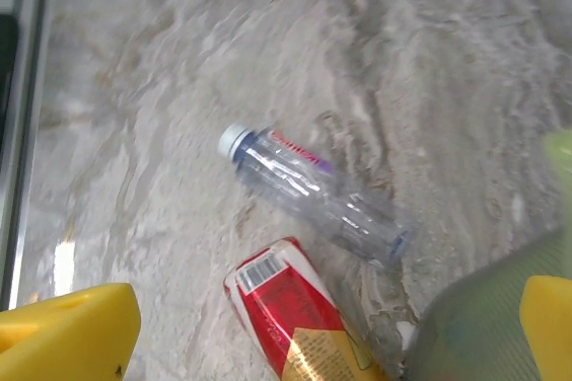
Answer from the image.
Would moving the gripper 20 cm in its pointing direction leave it still before the red bottle? Write 1 for yes and 0 for no.
0
What vertical offset, in the gripper frame, lies between the red bottle and the gripper's approach axis?
Down 13.5 cm
